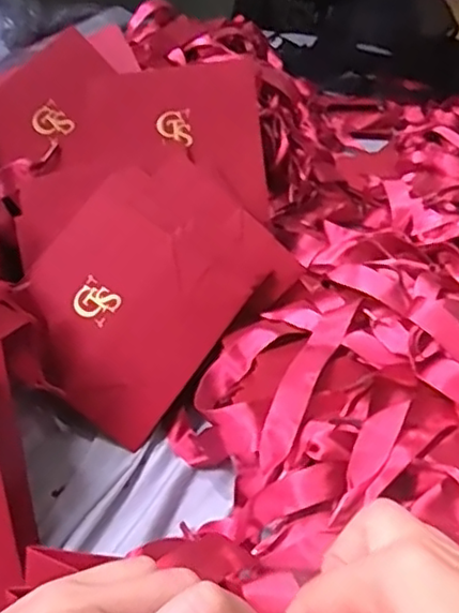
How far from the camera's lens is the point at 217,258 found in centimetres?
47.8

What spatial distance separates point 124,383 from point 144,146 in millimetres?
207

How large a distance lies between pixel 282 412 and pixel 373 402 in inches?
2.19

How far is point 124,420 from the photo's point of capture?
45.3 centimetres

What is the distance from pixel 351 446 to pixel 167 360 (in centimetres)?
14.3

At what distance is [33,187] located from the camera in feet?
1.818

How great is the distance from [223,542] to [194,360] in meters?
0.205

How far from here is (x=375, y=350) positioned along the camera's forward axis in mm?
451

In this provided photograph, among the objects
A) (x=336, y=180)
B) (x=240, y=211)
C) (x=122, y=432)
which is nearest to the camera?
(x=122, y=432)

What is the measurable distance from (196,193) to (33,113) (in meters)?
0.165

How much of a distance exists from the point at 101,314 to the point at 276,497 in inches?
7.26

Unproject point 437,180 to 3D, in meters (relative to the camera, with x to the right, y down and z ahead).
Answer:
(0.202, -0.122, 0.680)

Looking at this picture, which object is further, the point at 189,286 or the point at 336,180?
the point at 336,180

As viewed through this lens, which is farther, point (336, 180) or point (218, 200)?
point (336, 180)

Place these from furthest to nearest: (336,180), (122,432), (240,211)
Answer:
(336,180) > (240,211) > (122,432)

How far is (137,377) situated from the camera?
461 mm

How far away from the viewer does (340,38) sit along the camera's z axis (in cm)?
109.1

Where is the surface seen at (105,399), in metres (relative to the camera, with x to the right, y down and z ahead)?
(-0.085, 0.064, 0.452)

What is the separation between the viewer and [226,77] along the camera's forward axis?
0.572m

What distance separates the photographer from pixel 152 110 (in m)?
0.566

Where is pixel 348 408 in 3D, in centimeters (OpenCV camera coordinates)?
(7.2, 6.3, 41.2)

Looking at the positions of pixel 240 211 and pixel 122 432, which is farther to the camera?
pixel 240 211

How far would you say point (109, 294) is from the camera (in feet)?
1.581
